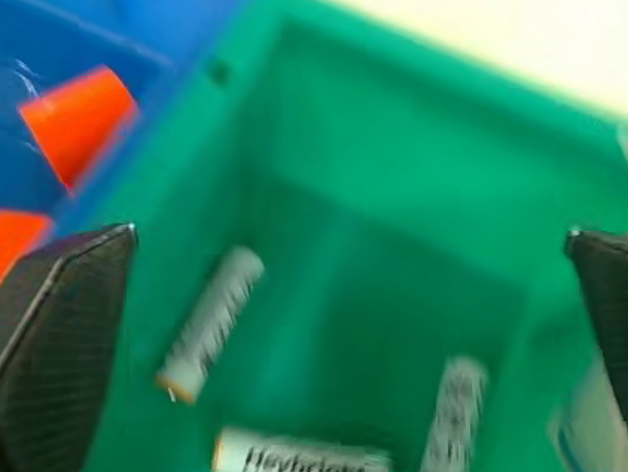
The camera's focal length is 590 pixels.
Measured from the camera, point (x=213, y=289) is 17.8cm away.
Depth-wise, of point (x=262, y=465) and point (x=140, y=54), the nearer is point (x=262, y=465).
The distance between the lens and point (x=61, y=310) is 6.8cm.
